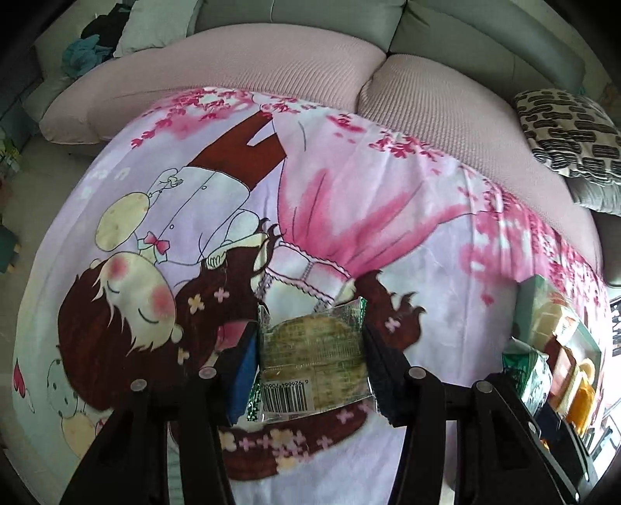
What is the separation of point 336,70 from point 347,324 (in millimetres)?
463

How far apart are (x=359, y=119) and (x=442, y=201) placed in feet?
0.480

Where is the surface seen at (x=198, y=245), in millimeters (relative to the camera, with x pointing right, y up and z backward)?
(-86, 17, -169)

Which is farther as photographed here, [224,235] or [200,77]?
[200,77]

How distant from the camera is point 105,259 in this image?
0.502 feet

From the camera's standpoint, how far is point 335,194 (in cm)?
20.0

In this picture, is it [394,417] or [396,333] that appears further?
[396,333]

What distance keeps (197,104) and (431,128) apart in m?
0.336

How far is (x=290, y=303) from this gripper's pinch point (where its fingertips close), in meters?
0.040

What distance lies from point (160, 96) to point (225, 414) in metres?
0.529

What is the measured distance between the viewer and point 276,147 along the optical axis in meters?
0.212

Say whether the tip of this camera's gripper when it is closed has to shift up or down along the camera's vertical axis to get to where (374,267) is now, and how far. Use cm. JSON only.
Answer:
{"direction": "up", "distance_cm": 3.5}

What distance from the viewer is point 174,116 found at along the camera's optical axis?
22.7 centimetres

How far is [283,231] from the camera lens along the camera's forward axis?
18.3cm

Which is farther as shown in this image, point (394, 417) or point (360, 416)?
point (360, 416)

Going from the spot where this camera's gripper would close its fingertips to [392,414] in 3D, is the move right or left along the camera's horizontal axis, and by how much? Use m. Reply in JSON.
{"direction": "right", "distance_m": 0.030}

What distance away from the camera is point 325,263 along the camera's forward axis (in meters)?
0.180

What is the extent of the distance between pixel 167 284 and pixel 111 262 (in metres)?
0.065

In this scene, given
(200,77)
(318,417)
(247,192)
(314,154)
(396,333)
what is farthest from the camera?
(200,77)

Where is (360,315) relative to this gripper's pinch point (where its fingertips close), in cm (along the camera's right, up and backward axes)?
(2.5, 1.1, 1.7)

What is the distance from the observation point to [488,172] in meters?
0.261

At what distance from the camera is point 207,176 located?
0.189 m

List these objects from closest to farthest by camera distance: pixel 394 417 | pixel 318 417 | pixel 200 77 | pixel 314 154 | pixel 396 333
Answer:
pixel 394 417 → pixel 318 417 → pixel 396 333 → pixel 314 154 → pixel 200 77

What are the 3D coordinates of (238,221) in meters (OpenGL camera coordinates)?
(-0.056, 0.036, -0.178)

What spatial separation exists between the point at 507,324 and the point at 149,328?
0.320 metres

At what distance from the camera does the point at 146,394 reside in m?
0.061

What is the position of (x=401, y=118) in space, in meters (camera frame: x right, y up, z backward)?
(0.139, 0.227, -0.293)
